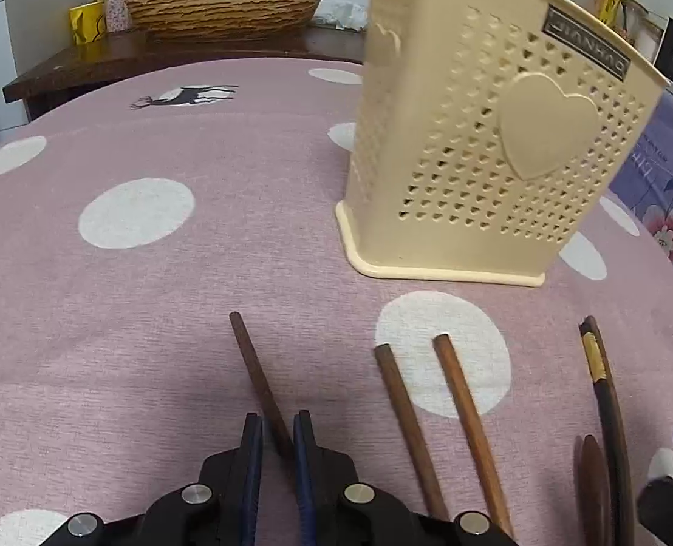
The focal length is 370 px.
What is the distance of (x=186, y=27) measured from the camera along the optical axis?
48.9cm

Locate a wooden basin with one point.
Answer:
(223, 0)

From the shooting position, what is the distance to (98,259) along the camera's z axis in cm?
16.3

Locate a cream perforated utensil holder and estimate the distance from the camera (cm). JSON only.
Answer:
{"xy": [478, 164], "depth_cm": 14.4}

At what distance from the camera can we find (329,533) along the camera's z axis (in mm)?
62

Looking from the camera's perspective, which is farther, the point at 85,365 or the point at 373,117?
the point at 373,117

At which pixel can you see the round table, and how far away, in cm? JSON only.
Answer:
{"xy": [34, 286], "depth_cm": 14.4}

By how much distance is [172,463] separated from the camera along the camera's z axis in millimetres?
106

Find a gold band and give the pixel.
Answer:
(595, 357)

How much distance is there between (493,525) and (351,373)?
9.1 cm

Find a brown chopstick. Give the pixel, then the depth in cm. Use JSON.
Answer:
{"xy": [256, 377], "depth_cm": 13.7}

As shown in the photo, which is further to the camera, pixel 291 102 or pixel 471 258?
pixel 291 102

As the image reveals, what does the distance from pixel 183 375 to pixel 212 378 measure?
1.2cm

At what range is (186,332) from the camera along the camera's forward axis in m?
0.14

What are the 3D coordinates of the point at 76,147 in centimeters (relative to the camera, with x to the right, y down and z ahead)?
(-20.8, -11.5, 24.3)

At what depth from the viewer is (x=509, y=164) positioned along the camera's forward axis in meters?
0.14

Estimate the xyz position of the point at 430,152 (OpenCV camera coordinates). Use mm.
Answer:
(38, -48, 138)

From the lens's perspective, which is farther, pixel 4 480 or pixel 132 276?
pixel 132 276

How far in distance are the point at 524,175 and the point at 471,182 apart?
2.6cm

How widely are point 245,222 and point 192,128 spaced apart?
13.7 cm

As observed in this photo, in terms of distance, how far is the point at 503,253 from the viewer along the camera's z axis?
0.621 feet

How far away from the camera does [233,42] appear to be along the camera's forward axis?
533mm
